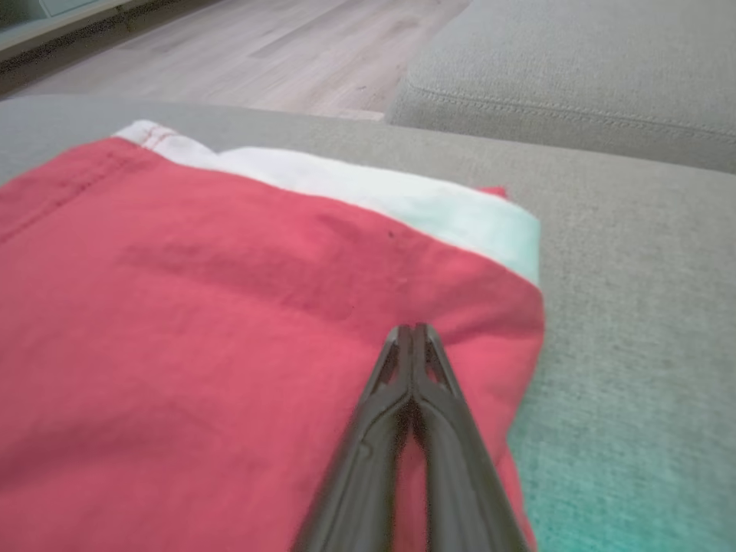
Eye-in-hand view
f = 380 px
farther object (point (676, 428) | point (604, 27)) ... point (604, 27)
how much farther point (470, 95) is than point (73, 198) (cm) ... 24.8
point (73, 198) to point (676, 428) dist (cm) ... 18.5
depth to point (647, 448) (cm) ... 8.7
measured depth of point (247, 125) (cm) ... 27.4
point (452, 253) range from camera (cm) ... 10.5
